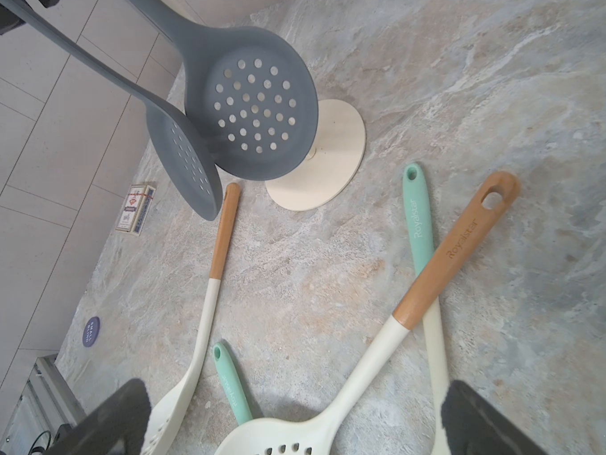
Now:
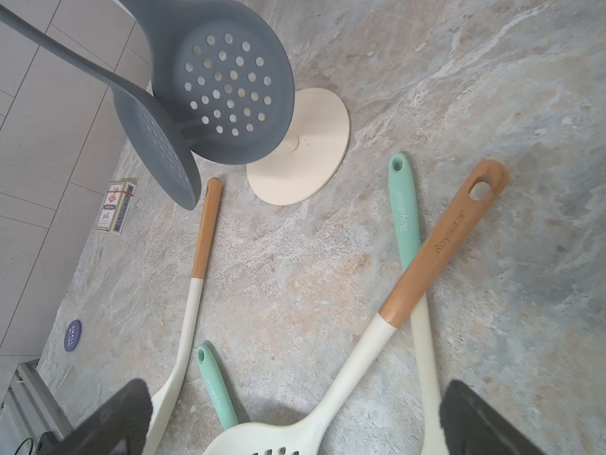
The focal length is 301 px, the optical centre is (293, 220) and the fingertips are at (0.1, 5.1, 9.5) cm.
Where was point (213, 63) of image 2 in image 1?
[242, 85]
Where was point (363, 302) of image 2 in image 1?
[377, 305]
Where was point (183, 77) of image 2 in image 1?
[214, 98]
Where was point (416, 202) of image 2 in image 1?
[429, 210]
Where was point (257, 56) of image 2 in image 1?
[284, 79]
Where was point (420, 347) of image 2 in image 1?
[432, 350]
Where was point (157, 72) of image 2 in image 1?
[190, 93]
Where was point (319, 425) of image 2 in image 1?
[332, 423]
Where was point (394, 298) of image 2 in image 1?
[407, 301]
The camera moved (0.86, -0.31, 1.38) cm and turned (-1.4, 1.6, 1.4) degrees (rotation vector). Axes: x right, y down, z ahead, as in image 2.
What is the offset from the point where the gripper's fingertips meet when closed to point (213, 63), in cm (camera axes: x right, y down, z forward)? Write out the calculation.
In image 1: (242, 85)
Lens distortion: small
Corrected for the turn = (242, 85) rotated by (1.4, -1.6, -1.4) degrees = (229, 77)
Disparity in x = 229 - 213 = 16 px
Pixels from centre = 229 - 293 = -64 px
Depth = (focal length * move right - pixels from centre * move ahead) / disparity = (301 * 0.86 - (-64) * 1.38) / 16 = (258.86 - (-88.32)) / 16 = 347.18 / 16 = 21.7 cm
Right of the camera ~ -5.8 cm
Down from the camera ~ -10.5 cm
From the fingertips = (right, down, depth) - fingertips = (-5.8, -10.5, 21.7) - (0.1, 5.1, 9.5) = (-5.9, -15.6, 12.2) cm
Would the fingertips close on that exact spot? no
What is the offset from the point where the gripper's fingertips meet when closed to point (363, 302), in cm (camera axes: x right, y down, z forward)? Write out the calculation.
In image 1: (377, 305)
Lens distortion: small
Corrected for the turn = (377, 305) rotated by (1.4, -1.6, -1.4) degrees = (369, 295)
Disparity in y = 295 - 302 = -7 px, too small to triangulate
Estimated depth ~ 26.7 cm
Right of the camera ~ 6.2 cm
Down from the camera ~ 6.8 cm
From the fingertips = (right, down, depth) - fingertips = (6.2, 6.8, 26.7) - (0.1, 5.1, 9.5) = (6.1, 1.7, 17.2) cm
Would the fingertips close on that exact spot? no
